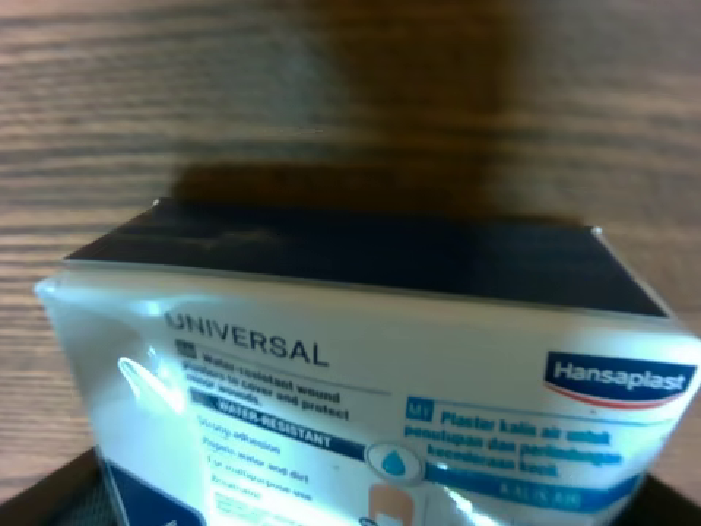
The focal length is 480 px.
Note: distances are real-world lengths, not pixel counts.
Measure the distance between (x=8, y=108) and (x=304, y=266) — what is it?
68mm

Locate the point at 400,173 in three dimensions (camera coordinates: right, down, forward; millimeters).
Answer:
(9, -16, 85)

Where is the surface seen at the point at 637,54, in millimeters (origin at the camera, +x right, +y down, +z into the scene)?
(44, -32, 73)

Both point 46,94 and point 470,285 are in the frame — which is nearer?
point 470,285

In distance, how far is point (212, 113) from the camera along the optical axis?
82 mm

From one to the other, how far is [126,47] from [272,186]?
33 mm

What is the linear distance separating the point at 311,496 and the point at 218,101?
0.064m

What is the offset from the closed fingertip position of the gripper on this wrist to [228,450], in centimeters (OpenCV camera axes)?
(-1.6, -0.9, -3.0)

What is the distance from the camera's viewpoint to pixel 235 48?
77 mm

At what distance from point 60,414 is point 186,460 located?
81mm

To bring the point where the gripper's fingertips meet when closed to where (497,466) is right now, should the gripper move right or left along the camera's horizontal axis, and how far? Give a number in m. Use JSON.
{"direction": "right", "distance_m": 0.019}

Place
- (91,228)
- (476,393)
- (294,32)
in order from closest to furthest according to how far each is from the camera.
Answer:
(476,393), (294,32), (91,228)

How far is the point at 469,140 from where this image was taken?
81mm

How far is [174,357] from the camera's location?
0.199 ft

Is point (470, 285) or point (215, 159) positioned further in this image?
point (215, 159)

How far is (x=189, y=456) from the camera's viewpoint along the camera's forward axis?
67 millimetres

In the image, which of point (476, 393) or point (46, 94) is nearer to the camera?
point (476, 393)

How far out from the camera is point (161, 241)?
6.9 centimetres

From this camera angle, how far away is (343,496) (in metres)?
0.064

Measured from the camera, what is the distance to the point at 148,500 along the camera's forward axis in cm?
7.2

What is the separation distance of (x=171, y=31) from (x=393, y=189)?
4.5cm

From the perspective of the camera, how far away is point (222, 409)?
62 mm

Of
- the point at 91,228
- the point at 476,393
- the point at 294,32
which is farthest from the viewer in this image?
the point at 91,228

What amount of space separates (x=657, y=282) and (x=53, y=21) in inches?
4.65

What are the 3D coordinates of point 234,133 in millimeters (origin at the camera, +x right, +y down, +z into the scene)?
(-21, -23, 84)

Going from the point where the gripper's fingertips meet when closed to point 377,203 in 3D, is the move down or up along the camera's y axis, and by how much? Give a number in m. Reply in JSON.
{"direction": "up", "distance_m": 0.045}

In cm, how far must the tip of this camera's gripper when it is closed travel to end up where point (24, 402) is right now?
9.1
